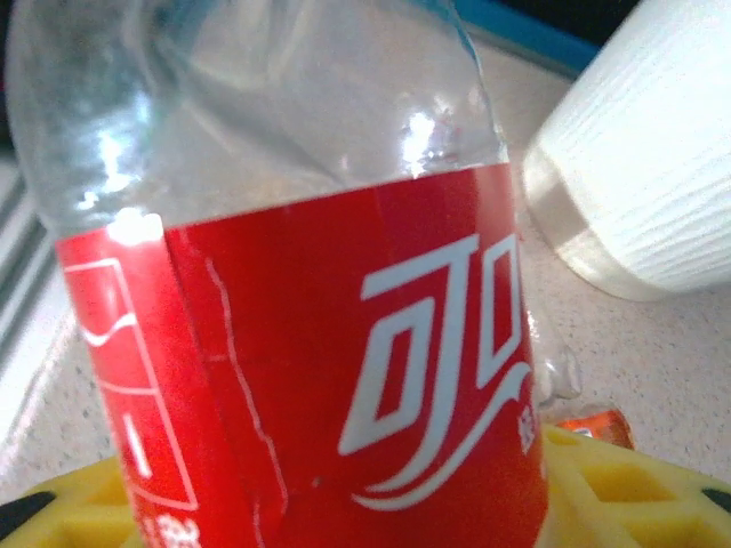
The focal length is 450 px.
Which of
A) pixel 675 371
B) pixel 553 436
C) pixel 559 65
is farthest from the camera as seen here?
pixel 559 65

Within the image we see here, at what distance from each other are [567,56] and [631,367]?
413 mm

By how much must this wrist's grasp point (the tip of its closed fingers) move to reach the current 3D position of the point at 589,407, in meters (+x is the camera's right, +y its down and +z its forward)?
(0.183, 0.072, 0.275)

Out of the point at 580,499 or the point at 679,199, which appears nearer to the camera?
the point at 580,499

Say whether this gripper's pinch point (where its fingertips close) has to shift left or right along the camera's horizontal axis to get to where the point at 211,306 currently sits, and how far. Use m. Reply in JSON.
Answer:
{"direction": "left", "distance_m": 0.018}

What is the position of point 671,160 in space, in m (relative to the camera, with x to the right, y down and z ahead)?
(0.198, -0.077, 0.289)

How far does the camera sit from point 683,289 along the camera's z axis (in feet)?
1.257

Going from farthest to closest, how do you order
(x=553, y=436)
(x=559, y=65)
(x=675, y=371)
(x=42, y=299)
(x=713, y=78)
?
(x=559, y=65), (x=675, y=371), (x=42, y=299), (x=713, y=78), (x=553, y=436)

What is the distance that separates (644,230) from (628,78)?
0.355 feet

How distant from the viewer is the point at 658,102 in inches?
11.14

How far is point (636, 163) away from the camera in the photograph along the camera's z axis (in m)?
0.308

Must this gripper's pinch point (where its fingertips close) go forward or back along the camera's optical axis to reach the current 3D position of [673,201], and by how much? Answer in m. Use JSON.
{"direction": "forward", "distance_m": 0.209}

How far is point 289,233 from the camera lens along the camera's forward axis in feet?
0.163

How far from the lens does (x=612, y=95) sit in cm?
31.6

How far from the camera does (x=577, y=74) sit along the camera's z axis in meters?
0.570

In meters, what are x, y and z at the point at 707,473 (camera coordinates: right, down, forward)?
(0.291, 0.166, 0.378)

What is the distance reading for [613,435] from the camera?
0.961 feet

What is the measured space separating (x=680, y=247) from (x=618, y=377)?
4.98 inches

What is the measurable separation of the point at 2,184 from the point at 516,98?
1.542 feet

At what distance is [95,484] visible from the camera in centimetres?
6.5

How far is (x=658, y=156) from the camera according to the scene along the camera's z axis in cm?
29.4

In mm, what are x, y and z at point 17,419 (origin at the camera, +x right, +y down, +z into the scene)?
(-199, 80, 252)

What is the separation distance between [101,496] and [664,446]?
1.445 ft

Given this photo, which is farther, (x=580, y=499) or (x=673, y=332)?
(x=673, y=332)

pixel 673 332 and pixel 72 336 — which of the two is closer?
pixel 72 336

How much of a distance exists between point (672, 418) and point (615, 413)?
14.0 cm

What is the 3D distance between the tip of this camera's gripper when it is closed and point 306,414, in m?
0.048
